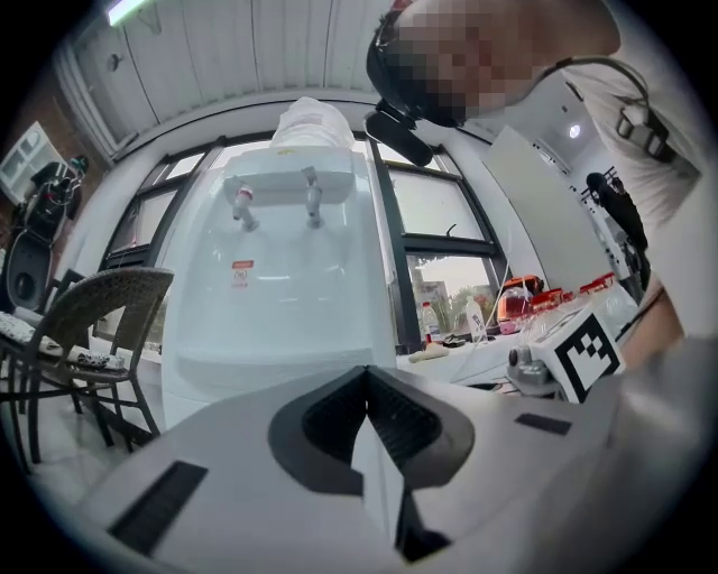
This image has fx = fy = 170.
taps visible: Yes
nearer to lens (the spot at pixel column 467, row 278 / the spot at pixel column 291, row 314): The spot at pixel column 291, row 314
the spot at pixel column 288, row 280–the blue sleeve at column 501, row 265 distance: Not found
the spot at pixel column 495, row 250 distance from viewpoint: 114.6 cm
